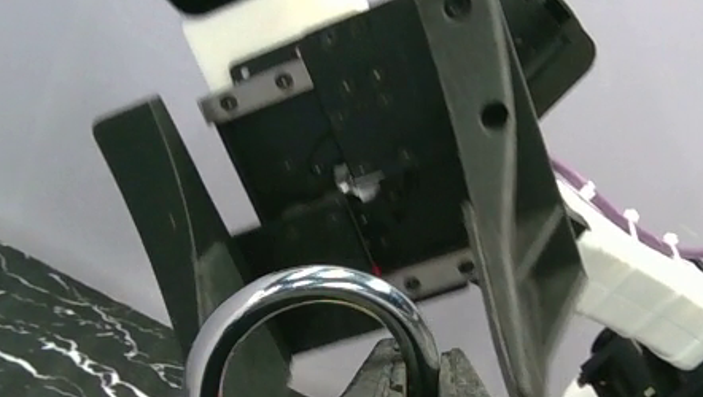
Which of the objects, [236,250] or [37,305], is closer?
[236,250]

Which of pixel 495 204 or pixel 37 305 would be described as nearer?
pixel 495 204

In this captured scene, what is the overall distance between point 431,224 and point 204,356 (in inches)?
5.32

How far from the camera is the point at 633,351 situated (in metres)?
0.487

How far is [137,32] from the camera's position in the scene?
0.734 meters

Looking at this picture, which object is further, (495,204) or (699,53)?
(699,53)

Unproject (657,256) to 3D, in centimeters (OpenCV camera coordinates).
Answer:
(18.3, 3.4, 39.0)

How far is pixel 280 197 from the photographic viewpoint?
0.242 meters

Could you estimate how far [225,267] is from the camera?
0.718ft

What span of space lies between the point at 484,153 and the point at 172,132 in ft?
0.318

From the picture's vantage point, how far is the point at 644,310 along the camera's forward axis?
1.304ft

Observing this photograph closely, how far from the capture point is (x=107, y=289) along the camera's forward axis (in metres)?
0.838

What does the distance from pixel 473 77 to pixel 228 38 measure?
0.287ft

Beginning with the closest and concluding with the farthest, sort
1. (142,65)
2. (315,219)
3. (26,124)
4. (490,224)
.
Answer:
(490,224)
(315,219)
(142,65)
(26,124)

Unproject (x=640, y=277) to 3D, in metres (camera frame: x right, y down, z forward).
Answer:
(0.167, 0.045, 0.378)

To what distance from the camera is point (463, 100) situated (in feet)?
0.618

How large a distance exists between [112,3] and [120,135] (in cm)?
56.0

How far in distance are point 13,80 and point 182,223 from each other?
656 millimetres

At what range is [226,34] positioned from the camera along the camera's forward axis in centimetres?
23.5

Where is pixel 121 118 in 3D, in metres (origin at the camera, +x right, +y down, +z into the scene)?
(-0.067, -0.023, 0.218)

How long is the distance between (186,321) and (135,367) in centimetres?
60.9

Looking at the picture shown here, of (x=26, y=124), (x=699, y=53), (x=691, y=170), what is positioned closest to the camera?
(x=699, y=53)

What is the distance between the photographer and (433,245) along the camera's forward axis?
0.785 feet
